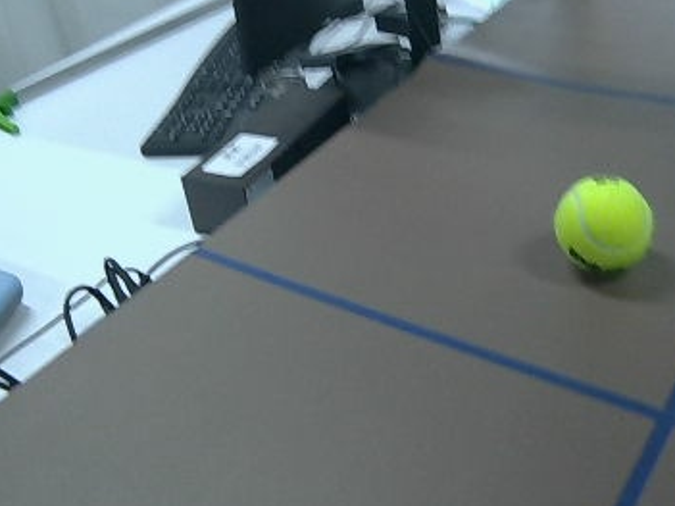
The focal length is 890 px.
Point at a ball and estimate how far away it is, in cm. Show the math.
Location: (602, 218)
Edge pixels: (554, 224), (652, 224)
Size in pixels = 652 − 554 = 98 px
True size ≈ 6.8 cm
Distance = focal length × true size / size in pixels = 890 × 6.8 / 98 = 61.8 cm
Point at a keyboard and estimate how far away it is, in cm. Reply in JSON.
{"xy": [222, 89], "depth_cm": 123.7}
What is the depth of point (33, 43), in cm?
248.1
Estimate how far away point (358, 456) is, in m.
0.538
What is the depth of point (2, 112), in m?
1.270
